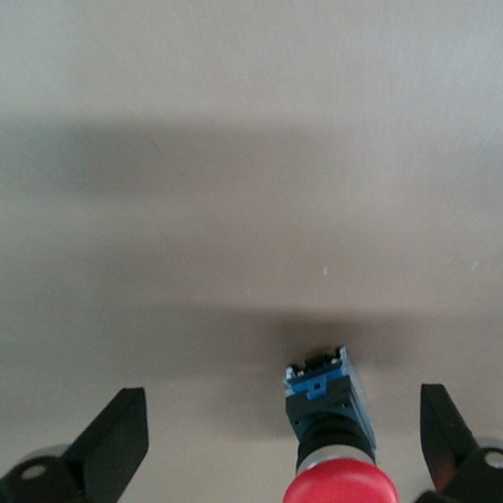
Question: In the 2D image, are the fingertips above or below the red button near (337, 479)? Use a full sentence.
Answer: The fingertips appear above the red button near (337, 479) in the 2D image.

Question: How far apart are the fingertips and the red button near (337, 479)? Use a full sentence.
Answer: The distance separating the red button near (337, 479) from the fingertips is 31 millimeters.

